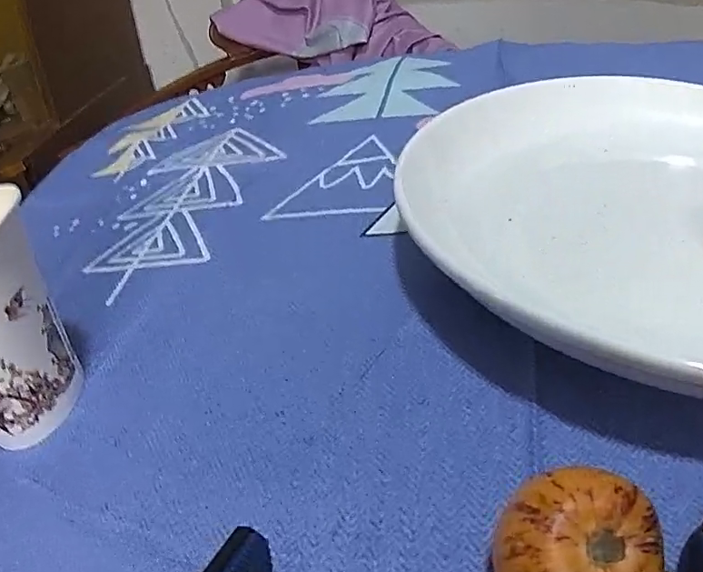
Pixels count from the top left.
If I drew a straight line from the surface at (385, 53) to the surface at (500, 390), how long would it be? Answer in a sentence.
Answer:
The distance is about 87 centimetres.
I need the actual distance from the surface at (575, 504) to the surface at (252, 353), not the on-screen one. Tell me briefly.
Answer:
Looks like 14 centimetres.
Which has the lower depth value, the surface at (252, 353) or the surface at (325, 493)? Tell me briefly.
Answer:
The surface at (325, 493).
